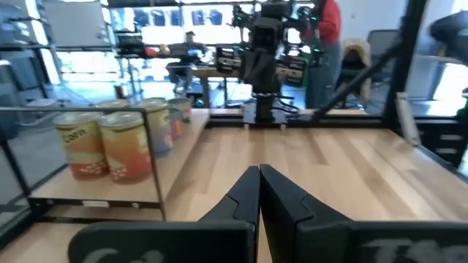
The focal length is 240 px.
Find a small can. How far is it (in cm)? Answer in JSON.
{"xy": [121, 124], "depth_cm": 33.5}
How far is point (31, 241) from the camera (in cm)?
32.2
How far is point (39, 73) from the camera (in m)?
3.31
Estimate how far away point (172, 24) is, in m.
3.49
